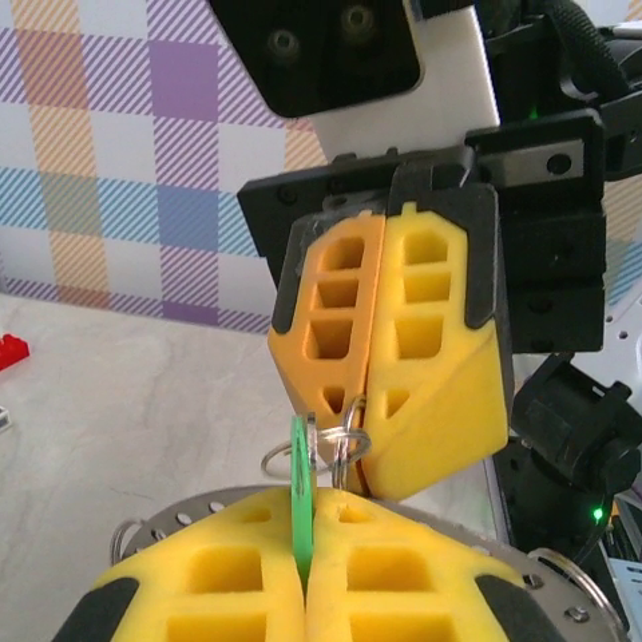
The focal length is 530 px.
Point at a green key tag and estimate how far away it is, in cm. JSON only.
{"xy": [300, 458], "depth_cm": 7.3}
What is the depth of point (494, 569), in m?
0.064
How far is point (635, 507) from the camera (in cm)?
46.8
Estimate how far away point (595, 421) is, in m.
0.362
